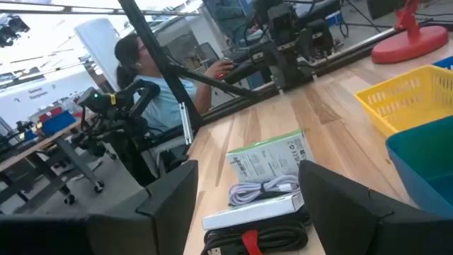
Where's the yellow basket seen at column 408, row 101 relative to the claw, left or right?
Right.
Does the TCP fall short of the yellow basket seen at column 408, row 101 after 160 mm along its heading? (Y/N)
Y.
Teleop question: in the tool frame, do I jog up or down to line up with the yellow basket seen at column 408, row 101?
Down.
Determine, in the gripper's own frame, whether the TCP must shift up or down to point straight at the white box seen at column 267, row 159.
Down.
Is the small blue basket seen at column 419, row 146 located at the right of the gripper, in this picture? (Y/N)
Y.
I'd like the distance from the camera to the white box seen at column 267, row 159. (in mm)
330 mm.
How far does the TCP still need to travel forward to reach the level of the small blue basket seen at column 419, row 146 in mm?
127 mm.
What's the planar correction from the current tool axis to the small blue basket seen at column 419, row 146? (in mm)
Right by 194 mm; down by 47 mm.
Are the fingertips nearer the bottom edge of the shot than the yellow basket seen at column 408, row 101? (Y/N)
Y.
